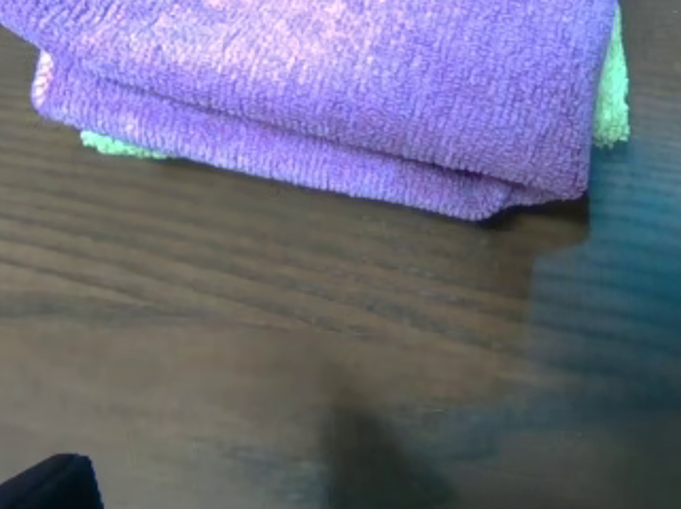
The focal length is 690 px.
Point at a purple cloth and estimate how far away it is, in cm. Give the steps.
Pixel: (319, 24)
Edges: (24, 38), (607, 38)
Size in pixels = 607 − 24 = 583 px
True size ≈ 13.5 cm
Distance from the camera = focal length × true size / size in pixels = 690 × 13.5 / 583 = 16.0 cm
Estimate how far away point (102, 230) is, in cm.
21.8
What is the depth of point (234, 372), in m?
0.191
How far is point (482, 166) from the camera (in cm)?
15.9
